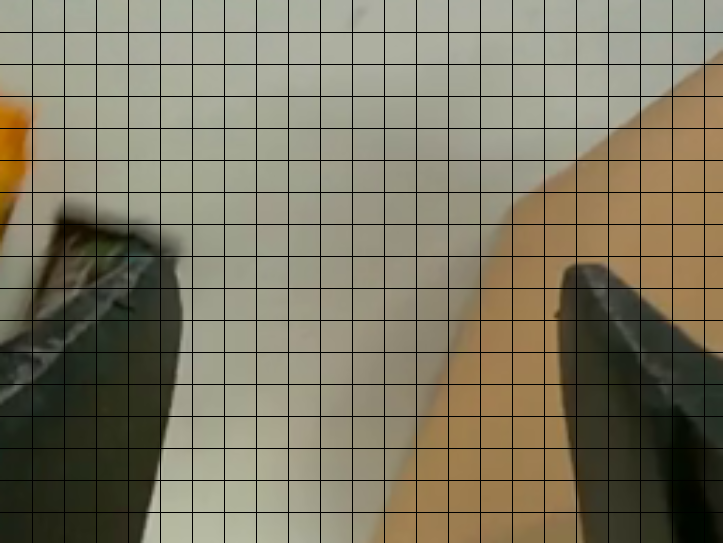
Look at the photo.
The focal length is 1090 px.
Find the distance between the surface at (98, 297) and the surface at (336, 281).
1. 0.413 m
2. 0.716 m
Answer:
1
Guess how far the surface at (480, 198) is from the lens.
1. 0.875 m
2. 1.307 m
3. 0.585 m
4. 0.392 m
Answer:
3
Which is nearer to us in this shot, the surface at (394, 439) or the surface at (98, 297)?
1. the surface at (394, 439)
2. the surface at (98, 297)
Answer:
2
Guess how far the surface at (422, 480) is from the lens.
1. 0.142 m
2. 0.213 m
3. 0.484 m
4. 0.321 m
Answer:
3
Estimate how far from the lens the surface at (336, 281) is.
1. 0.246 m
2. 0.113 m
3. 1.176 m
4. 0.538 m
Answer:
4
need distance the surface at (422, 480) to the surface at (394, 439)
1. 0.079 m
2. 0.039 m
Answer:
2
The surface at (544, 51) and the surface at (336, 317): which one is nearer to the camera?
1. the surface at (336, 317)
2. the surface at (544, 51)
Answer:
1
